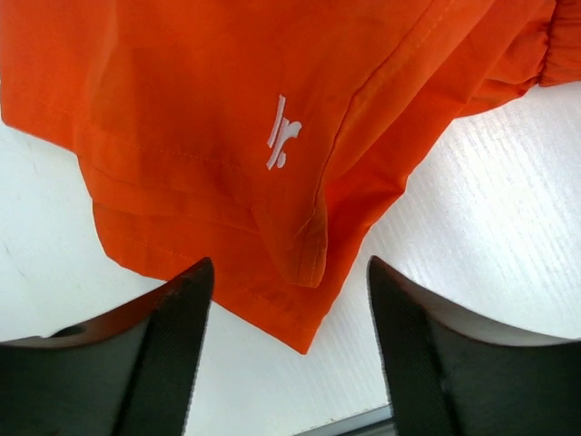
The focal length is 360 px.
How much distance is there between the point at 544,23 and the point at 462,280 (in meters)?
0.128

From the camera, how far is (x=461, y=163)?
0.617ft

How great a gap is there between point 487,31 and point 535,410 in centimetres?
15.5

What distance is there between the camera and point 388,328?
0.115 metres

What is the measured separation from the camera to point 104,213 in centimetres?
19.7

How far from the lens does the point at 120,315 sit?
8.6 centimetres

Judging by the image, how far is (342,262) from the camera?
0.649 ft

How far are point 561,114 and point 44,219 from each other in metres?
0.312

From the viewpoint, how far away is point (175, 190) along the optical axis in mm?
184

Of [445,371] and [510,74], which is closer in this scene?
[445,371]

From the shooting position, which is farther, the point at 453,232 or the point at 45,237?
the point at 45,237

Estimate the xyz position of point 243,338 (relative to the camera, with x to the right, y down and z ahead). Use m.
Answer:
(-0.031, 0.076, 0.222)

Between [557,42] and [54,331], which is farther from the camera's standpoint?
[54,331]

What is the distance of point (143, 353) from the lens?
0.079 meters

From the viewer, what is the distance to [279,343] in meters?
0.219

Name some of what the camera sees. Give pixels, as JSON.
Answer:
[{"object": "small white logo", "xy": [283, 134]}]

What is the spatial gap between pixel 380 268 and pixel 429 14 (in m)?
0.083

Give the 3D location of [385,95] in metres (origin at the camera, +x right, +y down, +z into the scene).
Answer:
(0.032, -0.043, 0.125)
